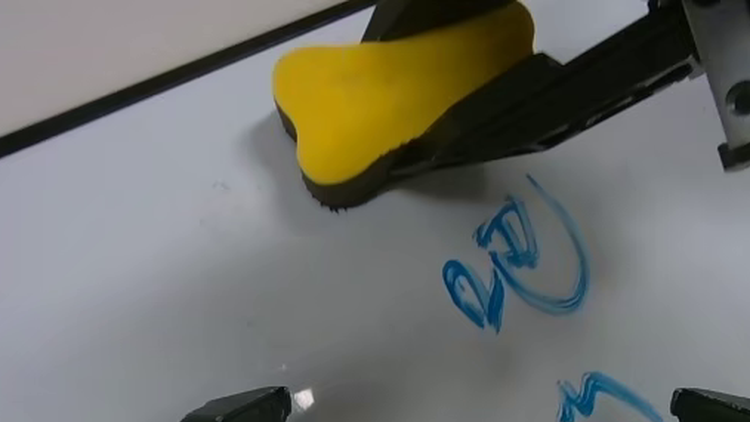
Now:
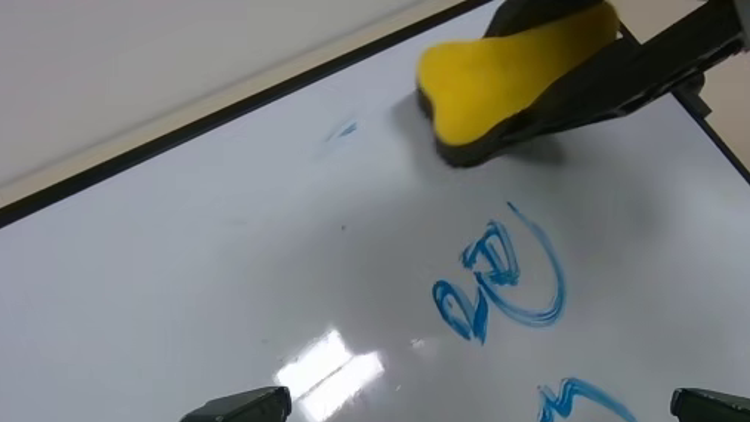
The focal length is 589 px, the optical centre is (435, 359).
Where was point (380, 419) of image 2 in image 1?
[383, 416]
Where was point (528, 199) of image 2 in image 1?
[549, 172]
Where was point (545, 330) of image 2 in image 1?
[566, 319]
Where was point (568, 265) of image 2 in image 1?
[592, 247]
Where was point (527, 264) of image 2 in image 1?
[547, 244]
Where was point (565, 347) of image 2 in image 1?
[588, 338]
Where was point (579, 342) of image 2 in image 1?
[602, 333]
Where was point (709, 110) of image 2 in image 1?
hidden
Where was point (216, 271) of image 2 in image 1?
[197, 242]
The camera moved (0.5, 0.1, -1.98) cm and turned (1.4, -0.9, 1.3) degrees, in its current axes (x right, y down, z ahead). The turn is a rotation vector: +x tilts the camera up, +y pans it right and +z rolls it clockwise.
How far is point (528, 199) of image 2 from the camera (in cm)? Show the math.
Match in image 1: (549, 172)
Lens distortion: small
Corrected for the turn = (549, 172) rotated by (-1.4, 0.9, -1.3) degrees = (554, 185)
Parallax in x = 554 - 528 = 26 px
Pixels from centre = 554 - 435 = 119 px
Depth = (focal length · move right - pixels from centre · move ahead) / parallax = (589 · 0.5 - 119 · (-1.98)) / 26 = (294.5 - (-235.62)) / 26 = 530.12 / 26 = 20.4 cm
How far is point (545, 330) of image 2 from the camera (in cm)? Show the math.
Match in image 1: (566, 319)
Lens distortion: small
Corrected for the turn = (566, 319) rotated by (-1.4, 0.9, -1.3) degrees = (575, 330)
Parallax in x = 575 - 545 = 30 px
Pixels from centre = 575 - 435 = 140 px
Depth = (focal length · move right - pixels from centre · move ahead) / parallax = (589 · 0.5 - 140 · (-1.98)) / 30 = (294.5 - (-277.2)) / 30 = 571.7 / 30 = 19.1 cm
